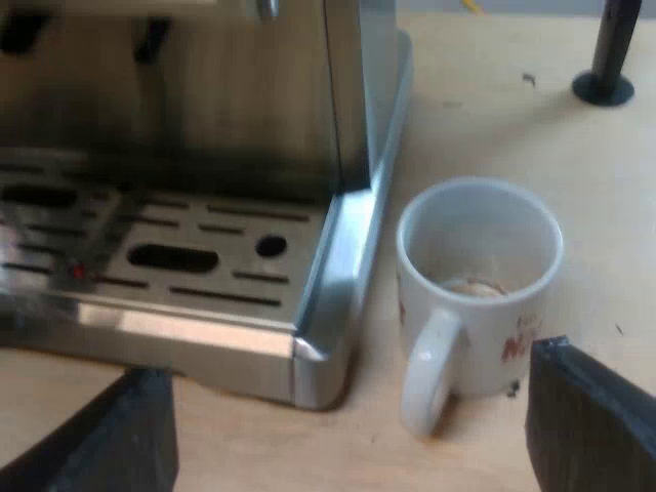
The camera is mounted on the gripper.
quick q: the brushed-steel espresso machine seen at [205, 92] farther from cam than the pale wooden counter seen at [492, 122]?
No

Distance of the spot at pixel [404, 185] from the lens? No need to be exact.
48 centimetres

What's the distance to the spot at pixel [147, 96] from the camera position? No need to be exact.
39 centimetres

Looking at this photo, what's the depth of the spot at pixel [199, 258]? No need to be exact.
38 centimetres

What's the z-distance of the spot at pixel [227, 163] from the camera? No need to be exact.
42 centimetres

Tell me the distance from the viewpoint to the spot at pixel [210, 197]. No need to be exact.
40 centimetres

